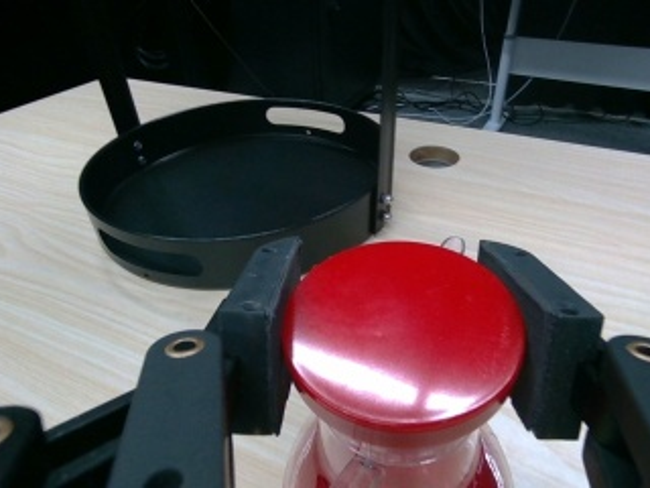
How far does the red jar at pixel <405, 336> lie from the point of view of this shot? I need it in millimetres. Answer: Roughly 71 millimetres
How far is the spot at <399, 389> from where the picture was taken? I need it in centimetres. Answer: Roughly 6.4 centimetres
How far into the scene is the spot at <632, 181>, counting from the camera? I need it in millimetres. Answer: Roughly 379 millimetres
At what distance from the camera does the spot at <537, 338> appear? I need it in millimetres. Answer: Roughly 71 millimetres
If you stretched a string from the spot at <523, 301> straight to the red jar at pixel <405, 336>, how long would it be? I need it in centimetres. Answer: Roughly 2.3 centimetres
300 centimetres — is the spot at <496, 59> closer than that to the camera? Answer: Yes
